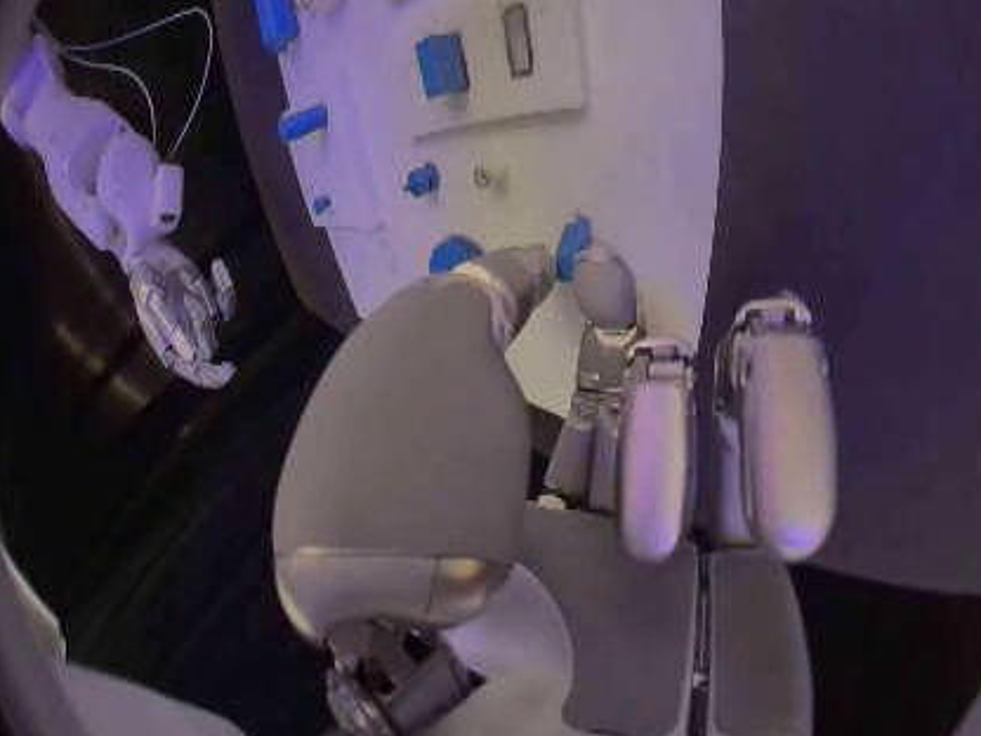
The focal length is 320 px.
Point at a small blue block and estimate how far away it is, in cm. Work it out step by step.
Location: (442, 67)
Edges: (437, 37), (447, 95)
Size in the image = √((447 − 437)² + (95 − 37)²) = 59 px
True size ≈ 2.3 cm
Depth = focal length × true size ÷ size in the image = 320 × 2.3 ÷ 59 = 12.5 cm
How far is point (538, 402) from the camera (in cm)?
24.0
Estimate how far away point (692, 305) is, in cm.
13.8
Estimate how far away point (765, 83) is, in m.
0.080
